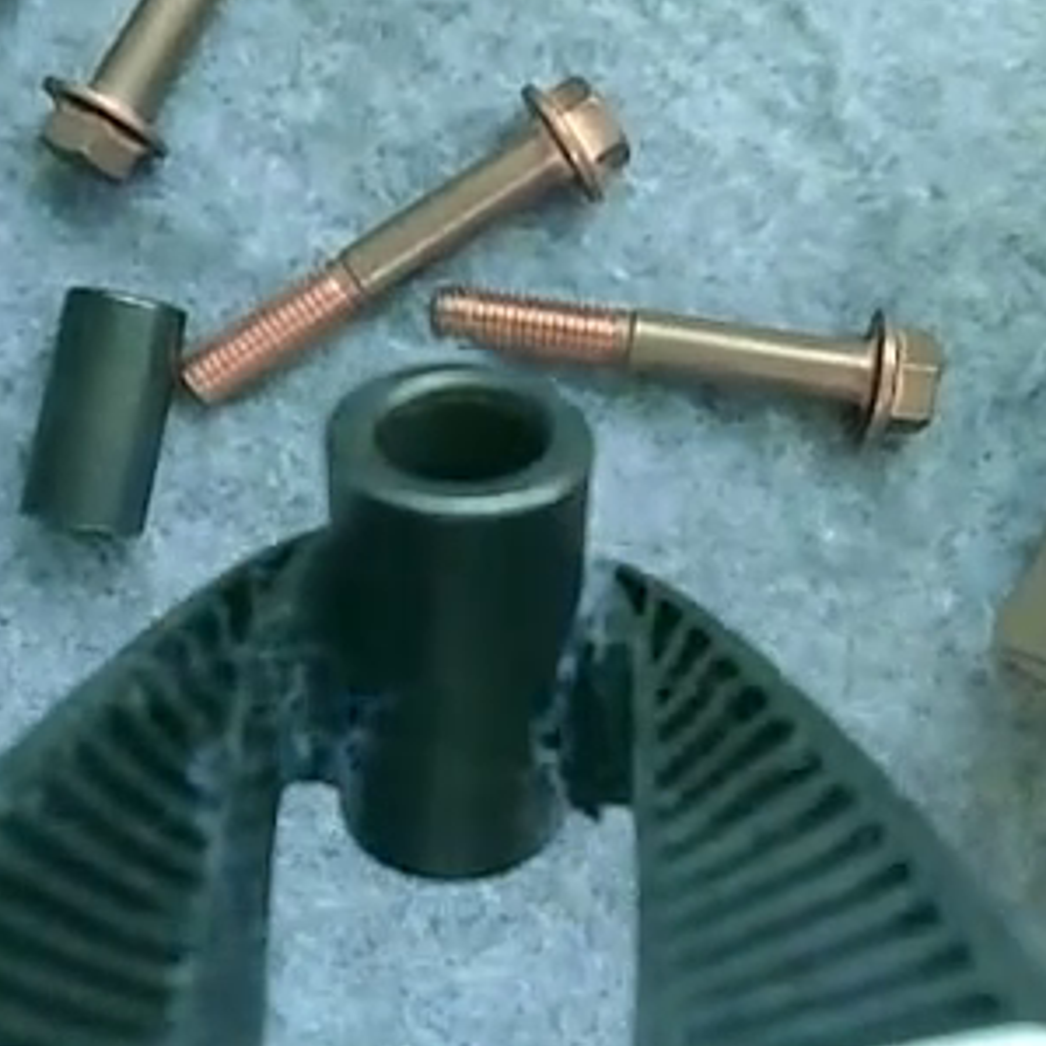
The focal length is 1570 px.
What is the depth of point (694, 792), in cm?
9.9
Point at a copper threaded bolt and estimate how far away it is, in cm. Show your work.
Pixel: (575, 145)
Opposite edges: (261, 380), (608, 108)
Size in the image = sqrt((608 - 261)^2 + (380 - 108)^2) = 441 px
Actual size ≈ 6.7 cm
Distance from the camera = focal length * actual size / size in the image = 1570 * 6.7 / 441 = 23.9 cm
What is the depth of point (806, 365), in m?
0.233
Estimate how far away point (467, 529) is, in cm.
10.5
